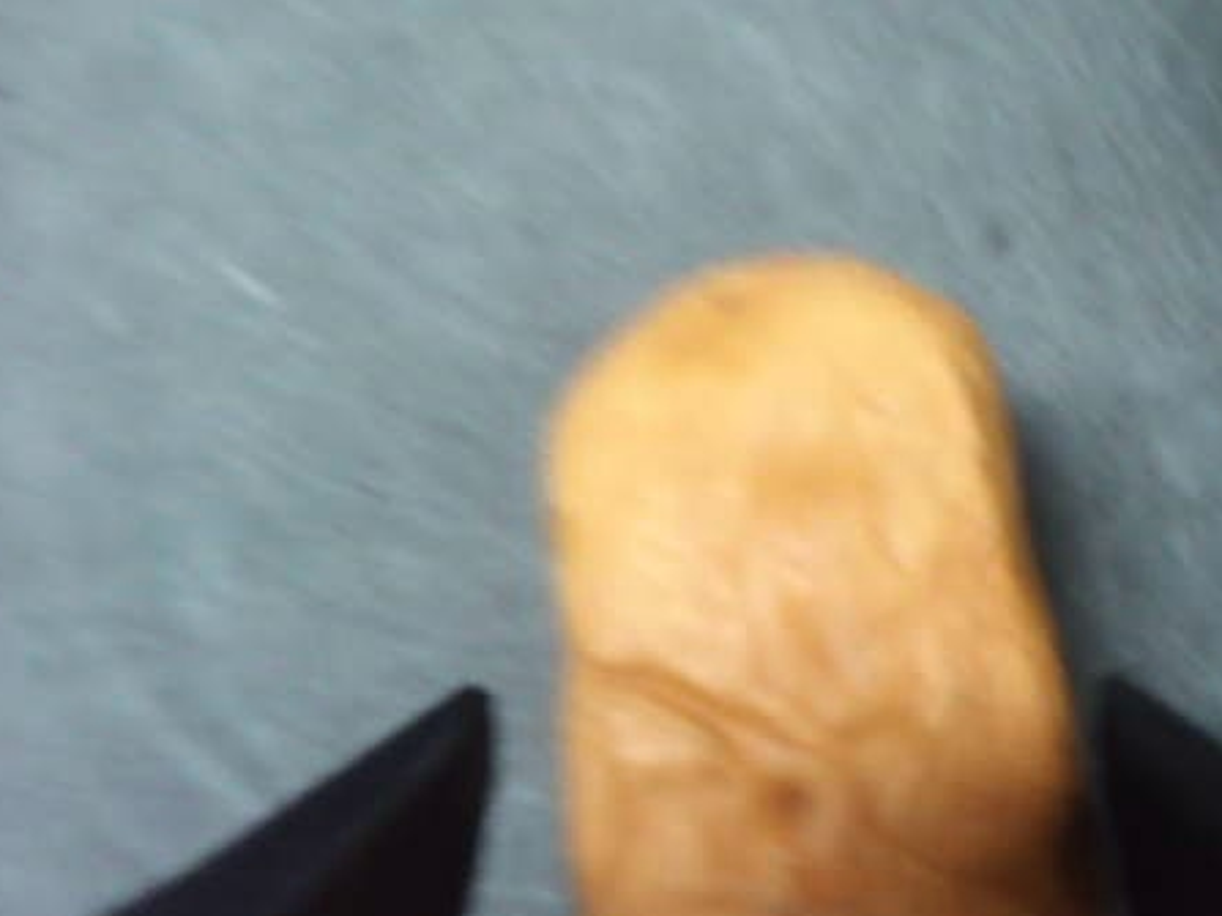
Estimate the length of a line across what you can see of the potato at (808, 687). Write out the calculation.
True size ≈ 4.4 cm
Opposite edges: (562, 719), (1059, 656)
Apparent size = sqrt((1059 - 562)^2 + (719 - 656)^2) = 501 px
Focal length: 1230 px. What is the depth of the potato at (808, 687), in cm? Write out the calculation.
Depth = focal length * true size / apparent size = 1230 * 4.4 / 501 = 10.8 cm
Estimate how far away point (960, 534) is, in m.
0.107
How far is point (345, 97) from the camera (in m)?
0.169
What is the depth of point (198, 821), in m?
0.145
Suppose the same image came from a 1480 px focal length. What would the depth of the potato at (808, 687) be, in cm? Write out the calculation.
Depth = focal length * true size / apparent size = 1480 * 4.4 / 501 = 13.0 cm
